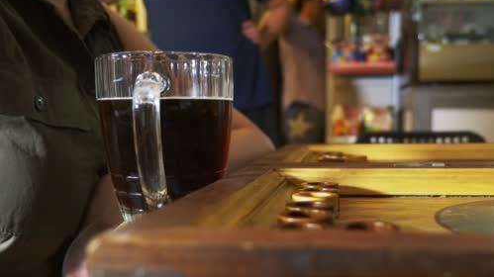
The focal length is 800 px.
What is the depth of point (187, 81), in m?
0.621
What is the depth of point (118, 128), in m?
0.612
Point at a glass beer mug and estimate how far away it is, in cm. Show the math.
Position in the image: (163, 125)
Endpoints: (149, 210), (175, 53)
Apparent span = √((175 - 149)² + (210 - 53)²) = 159 px
Real span ≈ 12.2 cm
Depth = focal length · real span / apparent span = 800 · 12.2 / 159 = 61.4 cm
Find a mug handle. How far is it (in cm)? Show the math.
Position in the image: (149, 138)
Endpoints: (146, 72), (153, 209)
Apparent span = √((153 - 146)² + (209 - 72)²) = 137 px
Real span ≈ 9.5 cm
Depth = focal length · real span / apparent span = 800 · 9.5 / 137 = 55.5 cm
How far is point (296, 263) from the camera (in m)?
0.425
